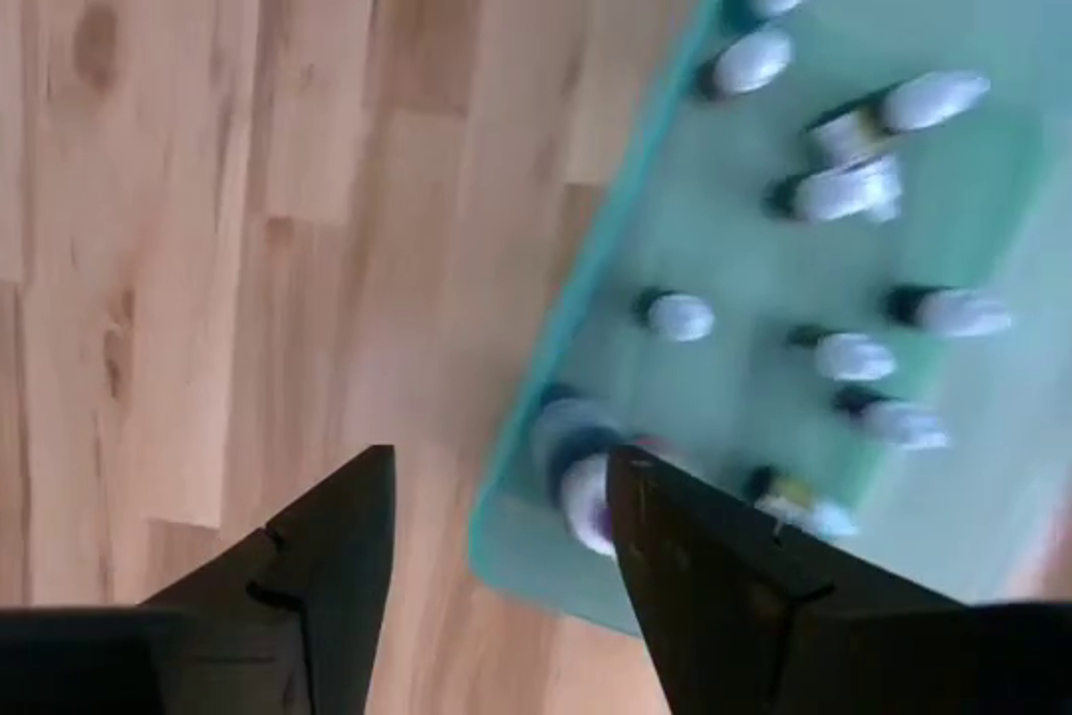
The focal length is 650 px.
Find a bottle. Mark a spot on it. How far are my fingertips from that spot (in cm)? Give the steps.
Where the fingertips would meet: at (510, 470), depth ≈ 10.9 cm
Bottle: at (888, 418), depth ≈ 26.5 cm
Ahead = object depth − fingertip depth = 26.5 − 10.9 = 15.6 cm
Right of the fingertips ≈ 17.1 cm
Down from the fingertips ≈ 0.6 cm
Total distance = √(ahead² + right² + down²) = √(15.6² + 17.1² + 0.6²) = 23.2 cm
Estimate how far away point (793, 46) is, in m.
0.257
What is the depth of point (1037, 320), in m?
0.278
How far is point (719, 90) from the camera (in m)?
0.260
